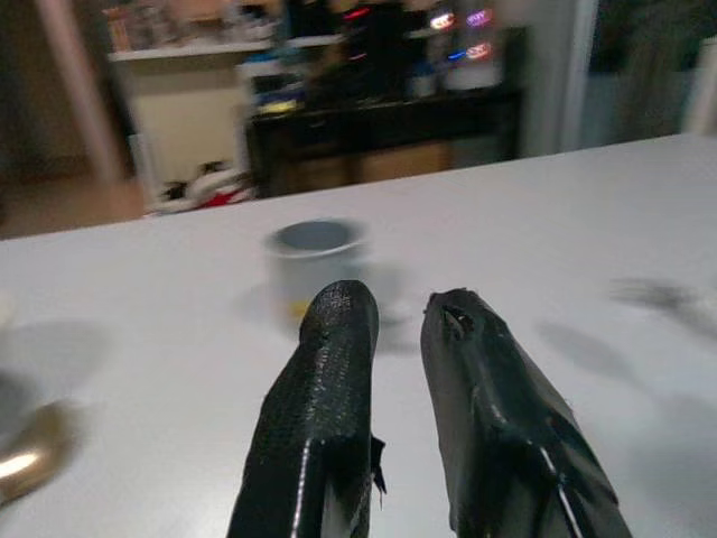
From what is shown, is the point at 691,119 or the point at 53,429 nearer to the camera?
the point at 53,429

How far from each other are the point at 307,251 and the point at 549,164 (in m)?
0.669

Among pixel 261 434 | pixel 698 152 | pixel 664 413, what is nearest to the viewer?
pixel 261 434

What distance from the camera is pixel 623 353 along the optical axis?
341 millimetres

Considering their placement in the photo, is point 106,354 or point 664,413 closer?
point 664,413

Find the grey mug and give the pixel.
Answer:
(317, 252)

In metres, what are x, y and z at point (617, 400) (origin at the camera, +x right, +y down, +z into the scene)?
(0.168, 0.086, 0.299)

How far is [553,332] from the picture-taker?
0.369 m

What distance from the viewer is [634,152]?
0.911 metres

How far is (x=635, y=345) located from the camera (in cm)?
34.7

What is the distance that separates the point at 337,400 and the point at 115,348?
15.47 inches

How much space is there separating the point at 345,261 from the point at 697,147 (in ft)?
2.970

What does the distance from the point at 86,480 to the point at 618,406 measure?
1.094 feet

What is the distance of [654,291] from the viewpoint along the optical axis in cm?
41.0

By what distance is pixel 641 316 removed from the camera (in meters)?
0.379

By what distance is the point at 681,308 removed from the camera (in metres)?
0.384

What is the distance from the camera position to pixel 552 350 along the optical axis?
0.350m

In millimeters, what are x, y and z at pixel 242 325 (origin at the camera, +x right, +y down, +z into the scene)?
(-108, 50, 407)
